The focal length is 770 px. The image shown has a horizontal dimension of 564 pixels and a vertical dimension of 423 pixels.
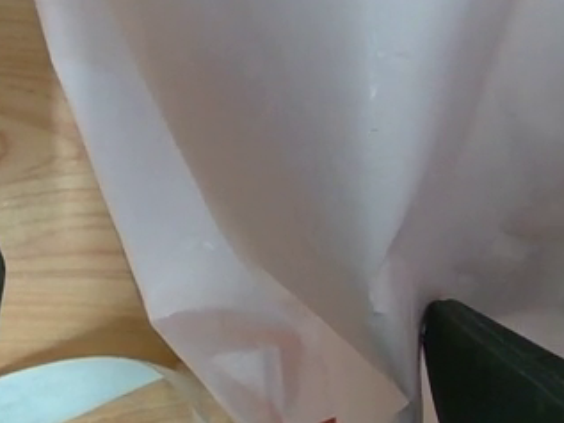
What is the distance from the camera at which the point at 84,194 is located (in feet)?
0.618

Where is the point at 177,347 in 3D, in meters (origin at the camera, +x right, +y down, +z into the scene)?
(-0.026, 0.034, 0.190)

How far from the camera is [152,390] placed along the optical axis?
0.706ft

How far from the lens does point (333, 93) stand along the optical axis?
4.85 inches

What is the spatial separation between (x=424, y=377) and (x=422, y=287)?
0.70 inches

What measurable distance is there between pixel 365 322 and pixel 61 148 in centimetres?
8.8

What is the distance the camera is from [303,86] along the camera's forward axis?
0.124m

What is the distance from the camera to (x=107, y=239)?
19.4 centimetres

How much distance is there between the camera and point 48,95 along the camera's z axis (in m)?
0.177

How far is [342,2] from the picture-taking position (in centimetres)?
11.8

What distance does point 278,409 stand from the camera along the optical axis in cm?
19.7

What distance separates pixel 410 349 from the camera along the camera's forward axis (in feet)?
0.482

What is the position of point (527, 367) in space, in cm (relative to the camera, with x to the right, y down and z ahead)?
(3.3, 2.1, 10.9)

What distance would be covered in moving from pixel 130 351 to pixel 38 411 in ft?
0.105

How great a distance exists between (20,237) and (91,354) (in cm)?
4.0

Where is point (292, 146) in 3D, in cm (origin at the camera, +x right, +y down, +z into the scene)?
(0.1, -1.1, 12.9)

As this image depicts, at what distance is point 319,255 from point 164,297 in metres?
0.060

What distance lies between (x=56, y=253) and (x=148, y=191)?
0.037 meters
